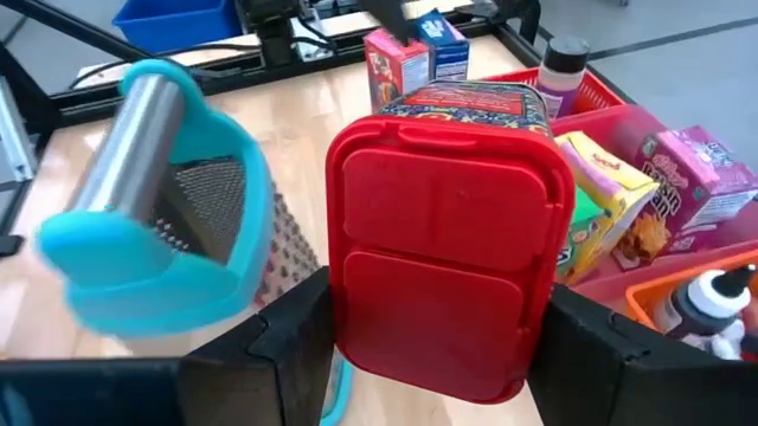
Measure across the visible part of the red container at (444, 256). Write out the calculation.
Physical span ≈ 4.8 cm
Opposite edges: (329, 242), (564, 242)
Span in the image = 564 - 329 = 235 px
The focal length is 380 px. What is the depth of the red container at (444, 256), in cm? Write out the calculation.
Depth = focal length × physical span / span in the image = 380 × 4.8 / 235 = 7.8 cm
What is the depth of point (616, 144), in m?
0.42
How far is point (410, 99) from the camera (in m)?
0.10
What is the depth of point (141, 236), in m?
0.13
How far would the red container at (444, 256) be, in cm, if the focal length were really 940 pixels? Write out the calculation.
Depth = focal length × physical span / span in the image = 940 × 4.8 / 235 = 19.2 cm
